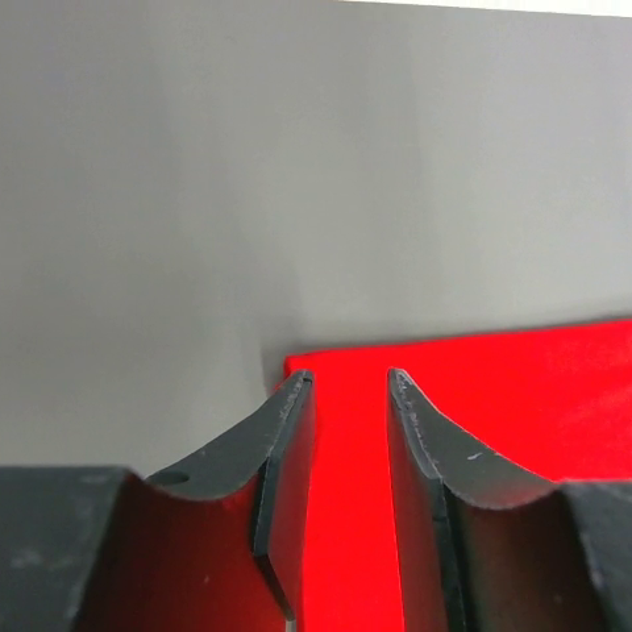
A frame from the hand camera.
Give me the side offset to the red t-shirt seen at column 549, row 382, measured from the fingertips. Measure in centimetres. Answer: 10 centimetres right
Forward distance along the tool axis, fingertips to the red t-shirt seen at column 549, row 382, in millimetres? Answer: 60 millimetres
